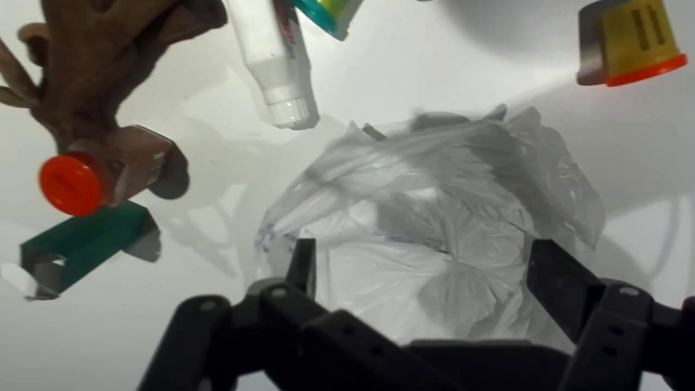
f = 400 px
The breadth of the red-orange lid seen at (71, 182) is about four centimetres.
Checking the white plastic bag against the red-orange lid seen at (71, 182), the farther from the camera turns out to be the white plastic bag.
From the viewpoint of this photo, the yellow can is twenty-six centimetres away.
